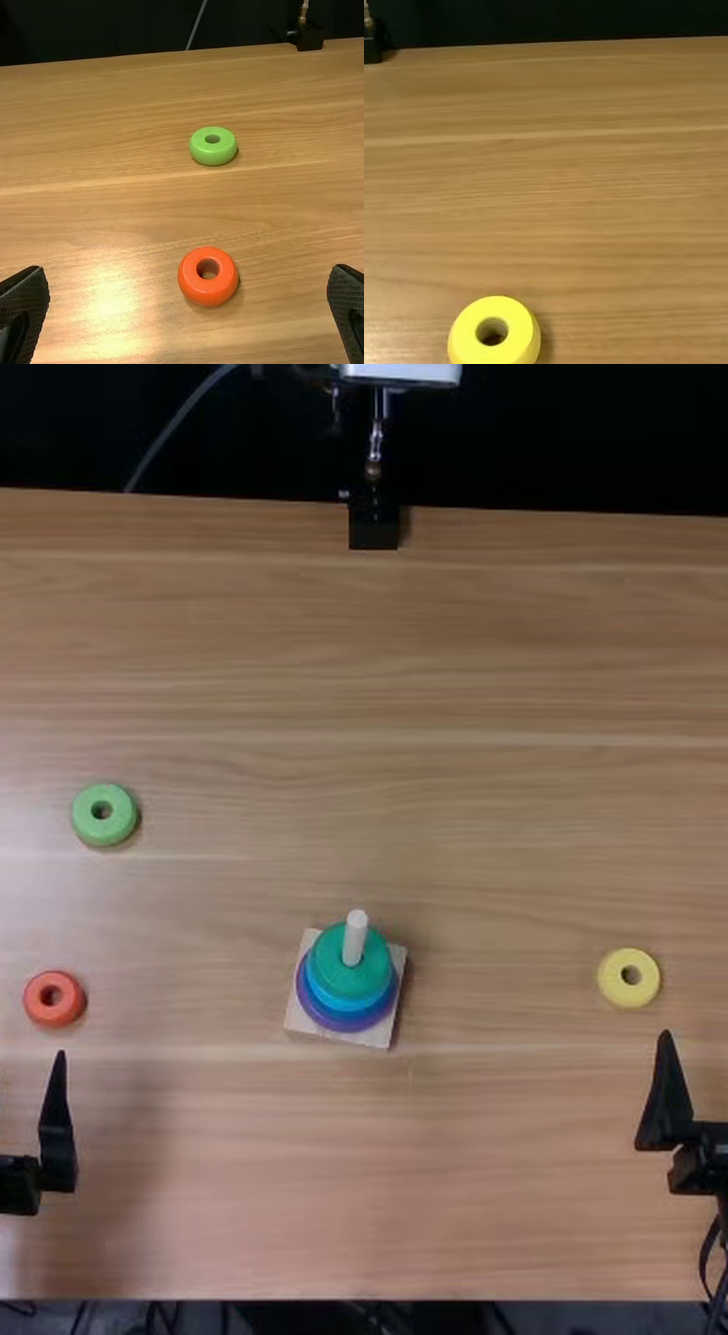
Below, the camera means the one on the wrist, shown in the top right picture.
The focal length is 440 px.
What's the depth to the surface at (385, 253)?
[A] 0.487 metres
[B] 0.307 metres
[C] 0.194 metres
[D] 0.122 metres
B
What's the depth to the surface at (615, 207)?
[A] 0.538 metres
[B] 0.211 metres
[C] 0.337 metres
C
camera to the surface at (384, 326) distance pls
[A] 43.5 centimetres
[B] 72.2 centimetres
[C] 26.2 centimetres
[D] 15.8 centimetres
C
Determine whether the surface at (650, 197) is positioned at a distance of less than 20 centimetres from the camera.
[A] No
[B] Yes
A
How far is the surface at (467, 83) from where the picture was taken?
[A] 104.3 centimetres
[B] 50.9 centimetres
B
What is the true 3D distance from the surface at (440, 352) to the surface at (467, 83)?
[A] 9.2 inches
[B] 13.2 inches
B
